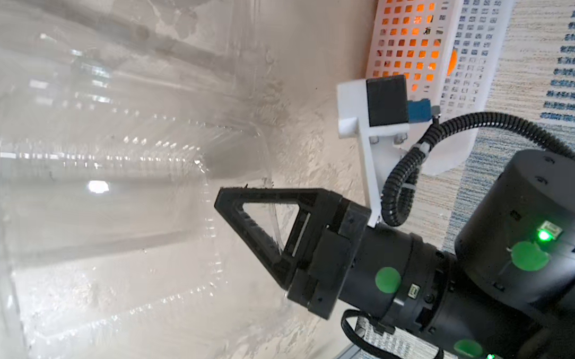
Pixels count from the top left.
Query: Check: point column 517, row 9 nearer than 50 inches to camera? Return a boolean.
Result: True
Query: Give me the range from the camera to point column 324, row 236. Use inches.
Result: 8.3 inches
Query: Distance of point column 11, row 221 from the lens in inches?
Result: 7.2 inches
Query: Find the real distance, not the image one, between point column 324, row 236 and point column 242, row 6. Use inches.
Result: 6.9 inches
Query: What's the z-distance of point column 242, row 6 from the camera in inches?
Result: 10.9 inches
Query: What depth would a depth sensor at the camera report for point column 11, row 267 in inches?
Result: 7.3 inches
